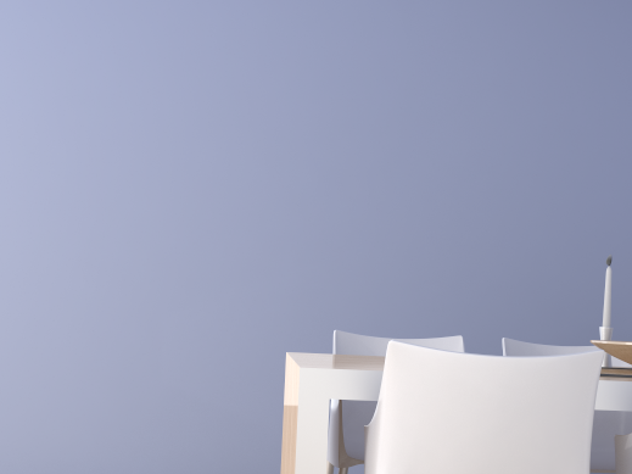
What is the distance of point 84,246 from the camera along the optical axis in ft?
16.5

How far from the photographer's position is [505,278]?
5144 millimetres

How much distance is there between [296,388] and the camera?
8.13ft

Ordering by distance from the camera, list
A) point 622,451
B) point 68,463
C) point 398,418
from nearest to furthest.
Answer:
point 398,418, point 622,451, point 68,463

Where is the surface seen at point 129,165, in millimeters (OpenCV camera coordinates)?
(-866, -331, 5080)

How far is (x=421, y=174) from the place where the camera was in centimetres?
516

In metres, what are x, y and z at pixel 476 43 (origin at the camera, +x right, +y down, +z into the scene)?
(0.77, -0.92, 5.22)

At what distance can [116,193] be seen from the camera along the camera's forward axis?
16.6 ft

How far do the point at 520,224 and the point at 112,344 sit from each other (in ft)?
6.59

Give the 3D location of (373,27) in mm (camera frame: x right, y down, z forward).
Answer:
(272, -986, 5193)

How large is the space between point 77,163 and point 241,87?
0.84 metres

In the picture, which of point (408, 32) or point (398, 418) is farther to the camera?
point (408, 32)

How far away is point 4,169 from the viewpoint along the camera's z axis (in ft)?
16.6

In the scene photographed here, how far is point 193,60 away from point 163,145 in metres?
0.42

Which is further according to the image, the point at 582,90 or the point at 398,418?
the point at 582,90

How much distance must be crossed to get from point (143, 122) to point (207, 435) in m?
1.49

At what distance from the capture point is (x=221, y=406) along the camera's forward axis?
502 cm

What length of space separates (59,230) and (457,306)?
1.90m

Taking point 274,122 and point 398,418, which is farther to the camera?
point 274,122

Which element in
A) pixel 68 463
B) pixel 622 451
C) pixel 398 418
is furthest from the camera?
pixel 68 463

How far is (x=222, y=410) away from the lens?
5.02 meters

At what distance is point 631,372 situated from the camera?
292cm

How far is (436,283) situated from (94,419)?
1.73 metres
